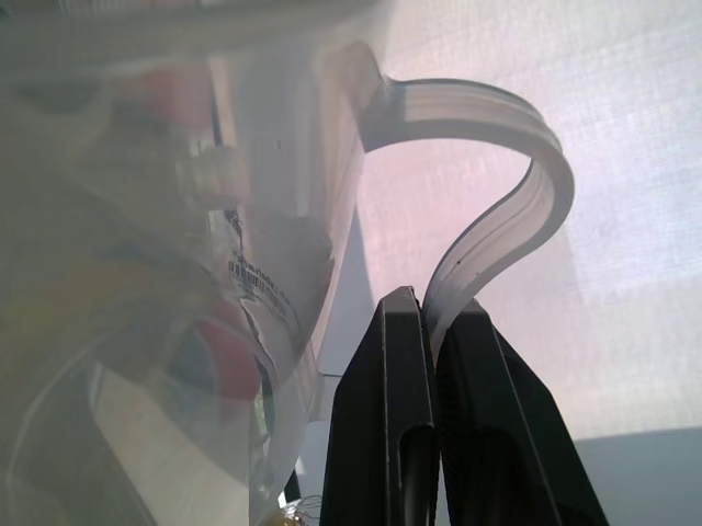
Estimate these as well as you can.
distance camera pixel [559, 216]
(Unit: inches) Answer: 2.9 in
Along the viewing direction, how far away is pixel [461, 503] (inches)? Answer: 2.5 in
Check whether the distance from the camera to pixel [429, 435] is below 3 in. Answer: yep
